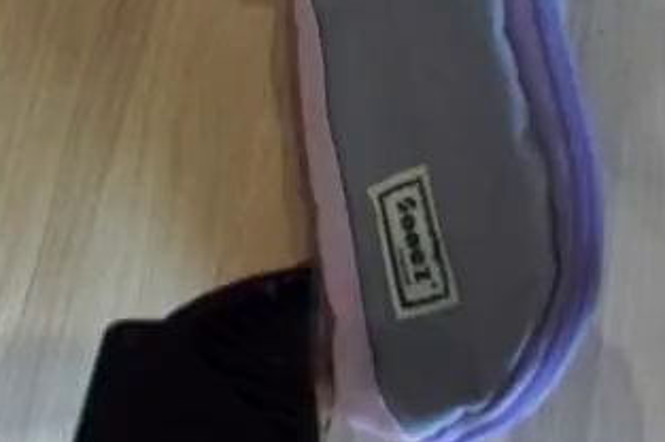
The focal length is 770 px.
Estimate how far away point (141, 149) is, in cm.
27.1
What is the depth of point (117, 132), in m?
0.271
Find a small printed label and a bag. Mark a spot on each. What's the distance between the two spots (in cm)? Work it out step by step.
Small printed label: pixel (423, 285), depth ≈ 21.1 cm
Bag: pixel (447, 128), depth ≈ 20.4 cm
Gap across the image ≈ 4.2 cm
Depth gap = 21.1 − 20.4 = 0.7 cm
Distance = √(gap across the image² + depth gap²) = √(4.2² + 0.7²) = 4.3 cm
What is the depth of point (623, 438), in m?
0.277
